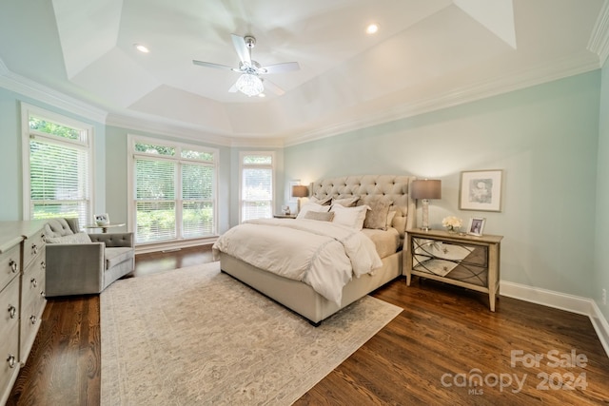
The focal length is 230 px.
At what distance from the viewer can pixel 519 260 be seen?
277 cm

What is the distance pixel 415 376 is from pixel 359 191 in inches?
120

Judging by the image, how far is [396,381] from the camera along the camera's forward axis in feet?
5.05

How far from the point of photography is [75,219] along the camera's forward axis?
3.44 metres

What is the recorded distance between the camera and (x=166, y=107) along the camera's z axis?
4.46m

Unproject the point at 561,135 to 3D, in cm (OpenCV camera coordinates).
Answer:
(287, -75, 251)

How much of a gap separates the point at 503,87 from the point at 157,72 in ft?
16.5

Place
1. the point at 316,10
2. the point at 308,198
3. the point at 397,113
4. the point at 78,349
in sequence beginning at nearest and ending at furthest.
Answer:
the point at 78,349 < the point at 316,10 < the point at 397,113 < the point at 308,198

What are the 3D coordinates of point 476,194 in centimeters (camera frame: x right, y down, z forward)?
(233, -12, 306)

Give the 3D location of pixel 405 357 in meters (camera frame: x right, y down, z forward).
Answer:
(0.79, 1.21, 1.76)

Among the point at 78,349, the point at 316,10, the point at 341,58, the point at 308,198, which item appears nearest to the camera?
the point at 78,349

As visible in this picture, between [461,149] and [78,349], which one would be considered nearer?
[78,349]

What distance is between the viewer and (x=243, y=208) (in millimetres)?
6254

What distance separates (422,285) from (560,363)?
1525 millimetres

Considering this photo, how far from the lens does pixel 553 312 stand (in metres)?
2.44

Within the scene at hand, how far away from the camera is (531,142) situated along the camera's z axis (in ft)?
8.79

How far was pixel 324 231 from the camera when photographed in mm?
2621

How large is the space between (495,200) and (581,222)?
2.46 ft

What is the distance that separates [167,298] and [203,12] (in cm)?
324

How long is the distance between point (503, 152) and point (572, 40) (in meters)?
1.16

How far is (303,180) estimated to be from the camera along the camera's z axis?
5656mm

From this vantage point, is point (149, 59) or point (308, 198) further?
point (308, 198)

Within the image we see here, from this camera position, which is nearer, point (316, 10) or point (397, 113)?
point (316, 10)
